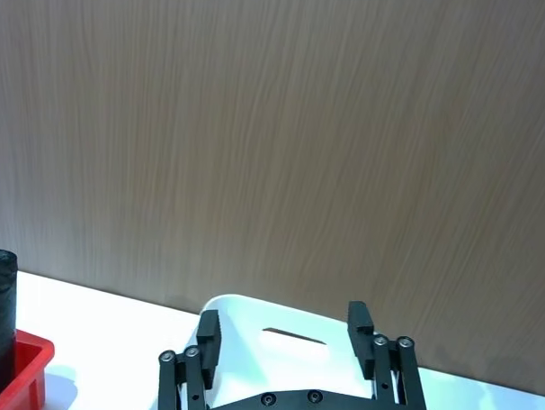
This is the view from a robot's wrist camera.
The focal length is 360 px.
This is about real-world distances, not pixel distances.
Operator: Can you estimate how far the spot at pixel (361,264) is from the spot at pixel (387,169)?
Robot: Roughly 4.9 inches
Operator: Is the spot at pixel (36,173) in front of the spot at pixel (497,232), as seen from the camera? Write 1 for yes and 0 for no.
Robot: 0
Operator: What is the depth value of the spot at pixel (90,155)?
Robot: Roughly 16.7 inches
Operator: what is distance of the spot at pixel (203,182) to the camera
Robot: Roughly 16.4 inches
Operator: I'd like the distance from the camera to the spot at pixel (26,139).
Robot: Roughly 16.8 inches
